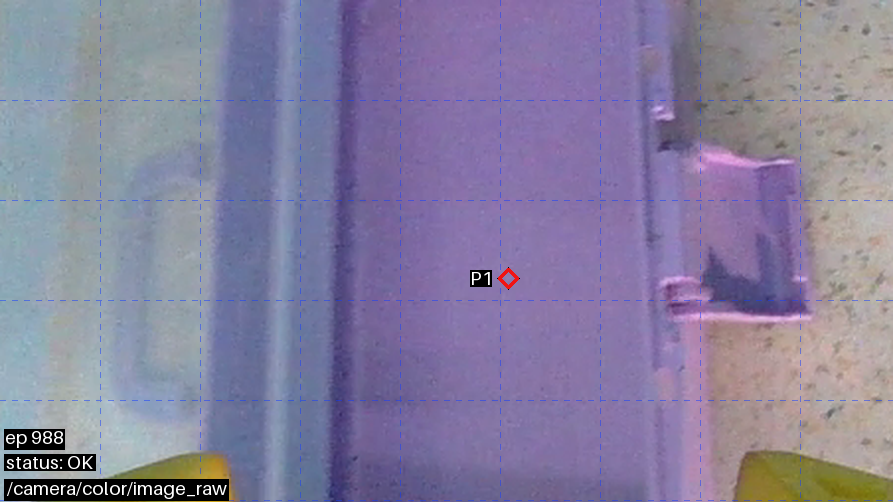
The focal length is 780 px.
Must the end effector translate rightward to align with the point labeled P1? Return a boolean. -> True
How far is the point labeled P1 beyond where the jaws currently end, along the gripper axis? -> The point labeled P1: 17.2 cm.
